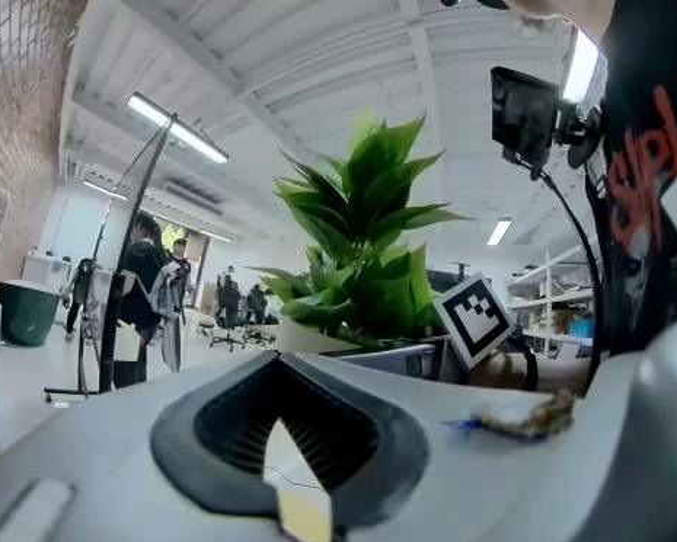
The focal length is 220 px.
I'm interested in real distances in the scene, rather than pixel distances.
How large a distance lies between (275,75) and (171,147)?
2161 mm

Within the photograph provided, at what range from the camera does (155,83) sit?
1238 mm

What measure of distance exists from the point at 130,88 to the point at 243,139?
1479 millimetres

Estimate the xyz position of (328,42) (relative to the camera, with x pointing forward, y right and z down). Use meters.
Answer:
(1.103, 0.001, -1.618)

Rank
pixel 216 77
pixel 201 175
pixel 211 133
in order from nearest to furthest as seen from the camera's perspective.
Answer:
pixel 216 77
pixel 211 133
pixel 201 175

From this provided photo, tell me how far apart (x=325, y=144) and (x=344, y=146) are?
0.736ft

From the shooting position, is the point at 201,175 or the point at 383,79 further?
the point at 201,175

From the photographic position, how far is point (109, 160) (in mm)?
2276

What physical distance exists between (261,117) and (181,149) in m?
1.709

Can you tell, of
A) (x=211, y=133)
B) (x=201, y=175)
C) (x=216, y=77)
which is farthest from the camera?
(x=201, y=175)

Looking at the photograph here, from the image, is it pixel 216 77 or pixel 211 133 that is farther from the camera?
pixel 211 133

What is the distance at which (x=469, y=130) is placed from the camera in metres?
1.812

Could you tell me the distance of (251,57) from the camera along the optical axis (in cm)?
118.8

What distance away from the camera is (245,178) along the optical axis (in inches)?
127.25

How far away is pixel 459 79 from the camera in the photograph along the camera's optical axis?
128.3cm

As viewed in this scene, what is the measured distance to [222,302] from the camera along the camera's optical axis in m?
3.433

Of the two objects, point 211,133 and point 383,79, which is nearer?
point 383,79

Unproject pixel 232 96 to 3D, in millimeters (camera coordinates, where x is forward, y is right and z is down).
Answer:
(1375, -857, -1473)

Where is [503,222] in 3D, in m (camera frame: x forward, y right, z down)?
(2.751, 2.305, -0.606)

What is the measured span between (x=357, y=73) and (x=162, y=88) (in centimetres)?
195.0

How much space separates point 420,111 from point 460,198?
74.57 inches

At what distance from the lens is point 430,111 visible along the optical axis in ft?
4.847

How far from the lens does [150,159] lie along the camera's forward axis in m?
0.493
